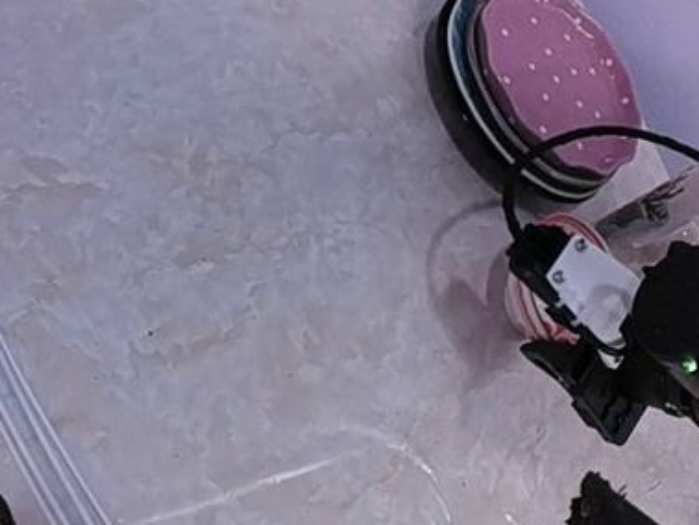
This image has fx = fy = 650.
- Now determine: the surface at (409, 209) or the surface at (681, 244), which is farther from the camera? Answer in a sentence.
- It's the surface at (409, 209).
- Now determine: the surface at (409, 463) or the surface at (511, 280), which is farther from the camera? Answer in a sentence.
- It's the surface at (511, 280).
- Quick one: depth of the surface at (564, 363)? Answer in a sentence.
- The surface at (564, 363) sits about 38.7 cm away.
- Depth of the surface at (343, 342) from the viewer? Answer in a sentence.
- I'd estimate 41.8 cm.
